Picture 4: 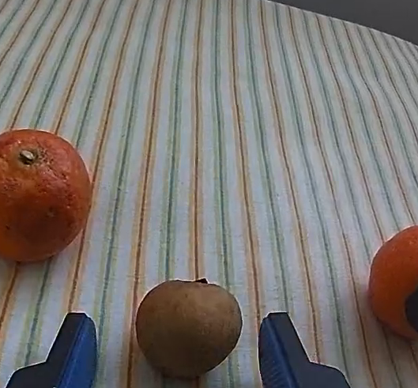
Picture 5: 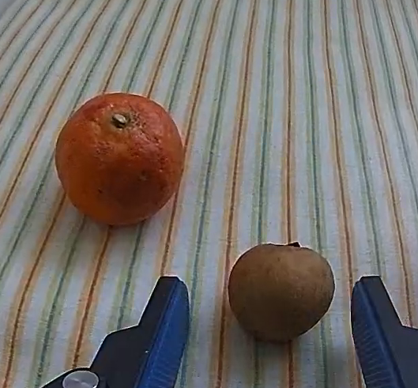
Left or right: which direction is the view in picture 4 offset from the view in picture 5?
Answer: Right
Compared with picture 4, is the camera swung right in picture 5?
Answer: No
